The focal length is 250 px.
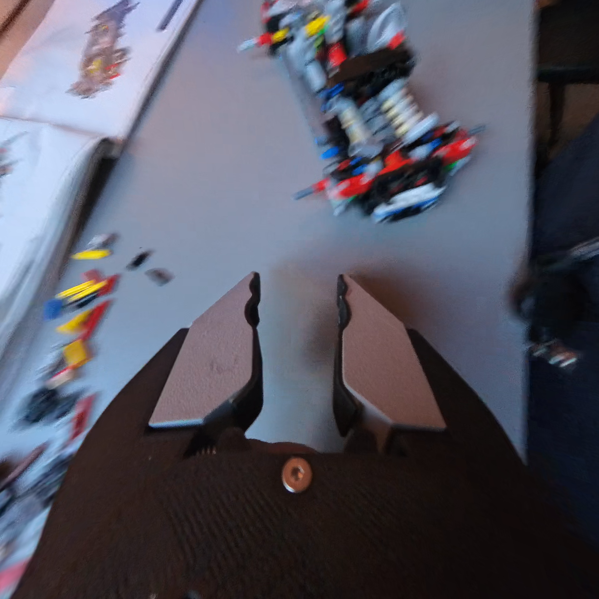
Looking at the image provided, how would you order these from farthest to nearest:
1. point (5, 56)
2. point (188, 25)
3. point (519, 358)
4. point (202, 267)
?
1. point (5, 56)
2. point (188, 25)
3. point (202, 267)
4. point (519, 358)

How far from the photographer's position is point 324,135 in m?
0.192

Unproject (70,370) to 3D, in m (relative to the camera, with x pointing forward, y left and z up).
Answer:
(0.173, 0.158, -0.049)

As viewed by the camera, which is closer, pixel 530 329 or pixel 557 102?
pixel 530 329

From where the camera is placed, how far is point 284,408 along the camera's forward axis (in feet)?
0.503

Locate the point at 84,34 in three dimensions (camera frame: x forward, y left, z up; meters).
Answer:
(0.284, 0.244, 0.300)

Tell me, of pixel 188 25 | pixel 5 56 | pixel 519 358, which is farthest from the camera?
pixel 5 56

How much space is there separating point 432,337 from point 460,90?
0.199 meters

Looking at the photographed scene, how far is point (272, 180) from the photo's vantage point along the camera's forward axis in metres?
0.200

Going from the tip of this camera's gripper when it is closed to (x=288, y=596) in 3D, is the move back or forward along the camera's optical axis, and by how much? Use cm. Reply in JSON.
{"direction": "back", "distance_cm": 11.5}

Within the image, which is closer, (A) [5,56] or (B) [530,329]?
(B) [530,329]

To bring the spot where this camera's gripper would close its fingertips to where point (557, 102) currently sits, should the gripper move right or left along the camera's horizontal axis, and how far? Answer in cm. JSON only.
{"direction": "right", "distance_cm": 78.1}

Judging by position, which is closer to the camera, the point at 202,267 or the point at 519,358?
the point at 519,358

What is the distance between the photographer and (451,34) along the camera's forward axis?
0.216m

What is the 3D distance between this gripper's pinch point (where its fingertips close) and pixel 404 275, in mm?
71

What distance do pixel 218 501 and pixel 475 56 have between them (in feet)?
1.073

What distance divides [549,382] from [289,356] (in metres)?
0.144

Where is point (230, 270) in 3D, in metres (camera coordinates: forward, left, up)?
(0.184, 0.050, 0.022)

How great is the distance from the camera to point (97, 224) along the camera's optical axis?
0.212m

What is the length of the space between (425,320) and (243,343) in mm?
119

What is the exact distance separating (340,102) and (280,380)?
0.183m

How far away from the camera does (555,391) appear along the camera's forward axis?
134 millimetres

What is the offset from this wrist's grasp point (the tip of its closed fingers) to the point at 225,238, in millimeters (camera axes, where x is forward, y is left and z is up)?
(39, 56, 32)

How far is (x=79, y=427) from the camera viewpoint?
0.539 ft

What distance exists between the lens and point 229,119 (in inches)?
8.84

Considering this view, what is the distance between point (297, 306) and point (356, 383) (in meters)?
0.100

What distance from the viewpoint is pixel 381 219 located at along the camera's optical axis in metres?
0.169
